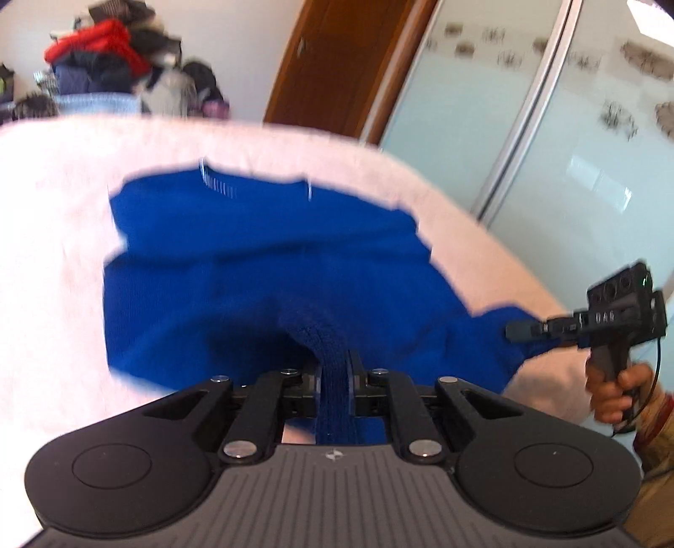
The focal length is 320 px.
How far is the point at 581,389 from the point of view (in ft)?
0.980

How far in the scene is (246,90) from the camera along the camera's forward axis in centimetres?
191.7

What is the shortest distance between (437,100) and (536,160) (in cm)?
57.2

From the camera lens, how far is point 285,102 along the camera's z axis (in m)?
2.044

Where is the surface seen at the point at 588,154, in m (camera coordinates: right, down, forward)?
(0.692, -0.332, 0.600)

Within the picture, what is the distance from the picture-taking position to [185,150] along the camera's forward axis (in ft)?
1.549

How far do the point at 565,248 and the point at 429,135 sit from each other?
76.4cm

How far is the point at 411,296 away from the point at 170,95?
1.826 metres

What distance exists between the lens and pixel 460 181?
3.464 feet

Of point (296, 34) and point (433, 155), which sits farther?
point (296, 34)

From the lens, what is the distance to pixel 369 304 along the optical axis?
0.289m

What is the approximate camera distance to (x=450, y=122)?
108.5cm

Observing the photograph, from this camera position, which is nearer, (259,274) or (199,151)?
(259,274)

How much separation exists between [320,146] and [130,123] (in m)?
0.460

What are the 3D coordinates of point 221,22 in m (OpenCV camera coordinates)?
(-0.774, -1.715, 1.489)

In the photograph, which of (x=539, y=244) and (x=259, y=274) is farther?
(x=539, y=244)

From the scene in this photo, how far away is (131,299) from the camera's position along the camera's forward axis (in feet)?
0.655

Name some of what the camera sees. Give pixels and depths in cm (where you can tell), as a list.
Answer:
- pale pink bed cover (51, 253)
- blue knit sweater (261, 270): 27.7 cm
- wooden door (329, 63): 193.4 cm
